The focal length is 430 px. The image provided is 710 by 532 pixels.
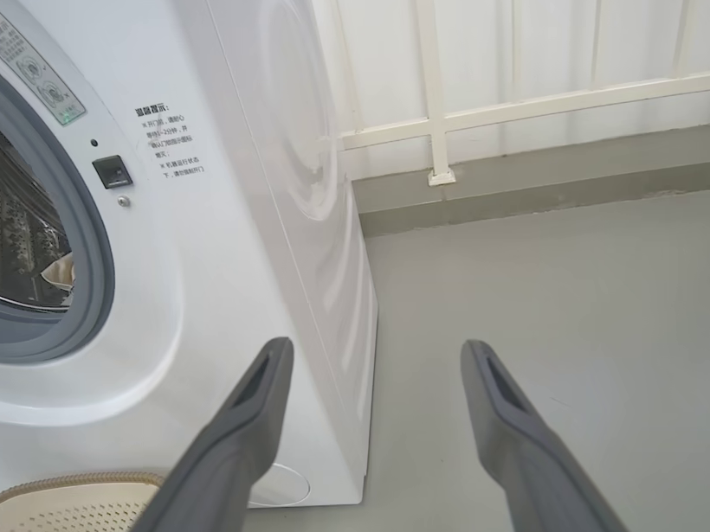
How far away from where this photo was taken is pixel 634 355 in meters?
0.601

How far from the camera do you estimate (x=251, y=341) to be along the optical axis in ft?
1.180

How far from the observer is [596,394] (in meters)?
0.566

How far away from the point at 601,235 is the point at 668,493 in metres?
0.561

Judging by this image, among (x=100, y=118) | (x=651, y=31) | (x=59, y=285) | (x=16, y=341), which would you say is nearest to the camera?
(x=100, y=118)

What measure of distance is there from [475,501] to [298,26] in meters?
0.568

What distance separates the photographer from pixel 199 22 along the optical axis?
10.10 inches

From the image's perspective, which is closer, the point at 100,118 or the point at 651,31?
the point at 100,118

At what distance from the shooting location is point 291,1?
0.433 m

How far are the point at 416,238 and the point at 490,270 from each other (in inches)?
9.23

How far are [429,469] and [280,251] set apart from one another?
0.369 meters

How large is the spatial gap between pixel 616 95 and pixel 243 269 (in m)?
1.006

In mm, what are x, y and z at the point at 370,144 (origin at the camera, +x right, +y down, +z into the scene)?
(42, -292, 1032)

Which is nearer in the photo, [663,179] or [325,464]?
[325,464]

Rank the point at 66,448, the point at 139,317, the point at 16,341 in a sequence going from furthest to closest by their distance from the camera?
the point at 66,448 > the point at 16,341 > the point at 139,317

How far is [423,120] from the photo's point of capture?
99.8 cm

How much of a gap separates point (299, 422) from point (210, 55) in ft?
1.059

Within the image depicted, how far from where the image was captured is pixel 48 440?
475 millimetres

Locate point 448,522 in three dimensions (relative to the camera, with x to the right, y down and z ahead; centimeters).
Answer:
(10.9, 29.7, 47.3)

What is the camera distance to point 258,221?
12.15 inches

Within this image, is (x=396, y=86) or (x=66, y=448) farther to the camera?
(x=396, y=86)

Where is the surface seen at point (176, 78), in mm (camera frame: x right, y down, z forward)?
(-104, -111, 253)

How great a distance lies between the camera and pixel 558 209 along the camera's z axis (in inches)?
39.17
